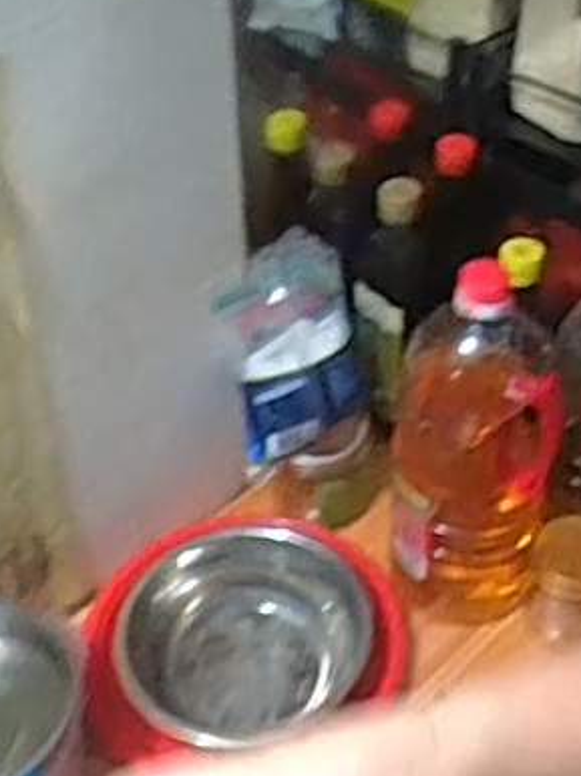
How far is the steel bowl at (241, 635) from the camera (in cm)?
80.5
